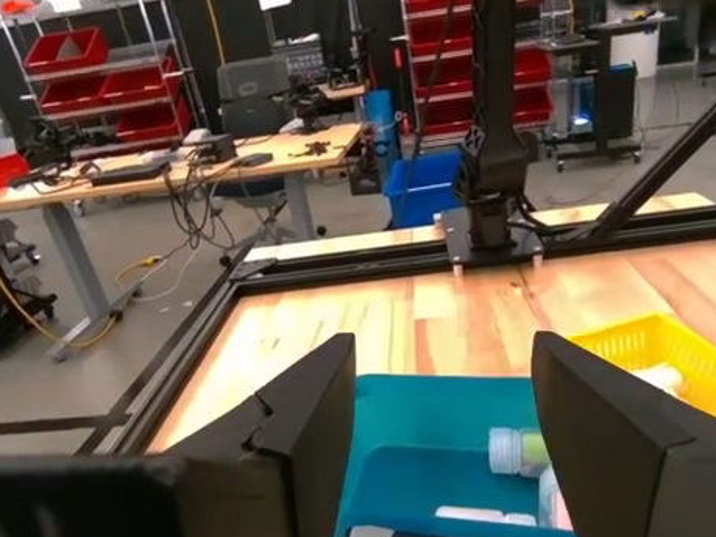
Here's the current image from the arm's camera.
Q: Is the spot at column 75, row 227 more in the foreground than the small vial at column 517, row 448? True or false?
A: False
